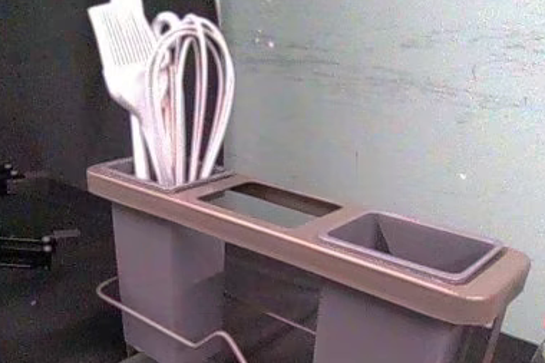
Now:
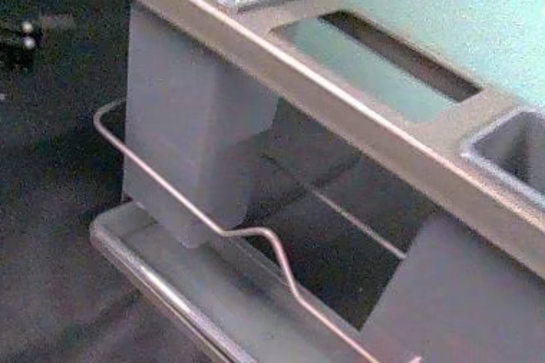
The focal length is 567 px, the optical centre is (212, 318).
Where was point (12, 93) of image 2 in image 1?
[41, 300]
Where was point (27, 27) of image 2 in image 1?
[46, 239]
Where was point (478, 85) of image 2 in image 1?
[340, 205]
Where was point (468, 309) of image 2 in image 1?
[366, 347]
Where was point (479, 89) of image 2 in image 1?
[341, 207]
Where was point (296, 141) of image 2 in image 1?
[271, 300]
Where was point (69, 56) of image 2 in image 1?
[84, 268]
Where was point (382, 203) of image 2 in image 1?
hidden
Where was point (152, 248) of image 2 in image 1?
out of view
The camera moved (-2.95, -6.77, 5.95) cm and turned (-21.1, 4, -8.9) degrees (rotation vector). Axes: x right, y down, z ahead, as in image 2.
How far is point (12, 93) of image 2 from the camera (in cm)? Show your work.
In image 1: (41, 300)
Lens distortion: small
With the camera's turn undone = (41, 300) rotated by (21.1, -4, 8.9) degrees = (1, 41)
Parallax in y = 41 − 93 = -52 px
Pixels from centre = 41 − 318 = -277 px
Depth = (focal length × move down − pixels from centre × move ahead) ÷ parallax = (567 × (-6.77) − (-277) × 5.95) ÷ (-52) = (-3838.59 − (-1648.15)) ÷ (-52) = -2190.44 ÷ (-52) = 42.1 cm
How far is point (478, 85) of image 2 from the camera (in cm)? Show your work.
In image 1: (340, 205)
Lens distortion: small
With the camera's turn undone = (340, 205) rotated by (21.1, -4, 8.9) degrees = (350, -14)
Parallax in x = 350 − 478 = -128 px
Pixels from centre = 350 − 212 = 138 px
Depth = (focal length × move right − pixels from centre × move ahead) ÷ parallax = (567 × (-2.95) − 138 × 5.95) ÷ (-128) = (-1672.65 − 821.1) ÷ (-128) = -2493.75 ÷ (-128) = 19.5 cm
